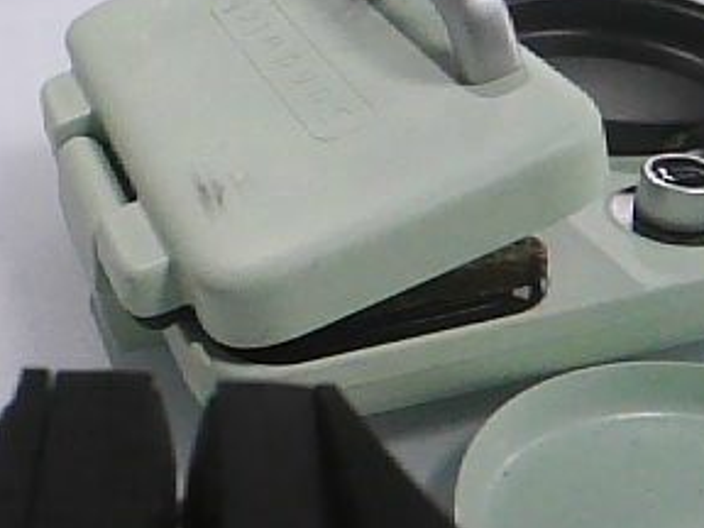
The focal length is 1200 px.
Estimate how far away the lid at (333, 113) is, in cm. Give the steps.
True size ≈ 18.1 cm
Opposite edges: (88, 218), (511, 38)
Size in pixels = √((511 - 88)² + (218 - 38)²) = 460 px
Distance from the camera = focal length × true size / size in pixels = 1200 × 18.1 / 460 = 47.2 cm
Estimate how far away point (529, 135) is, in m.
0.429
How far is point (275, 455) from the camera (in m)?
0.100
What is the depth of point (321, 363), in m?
0.435
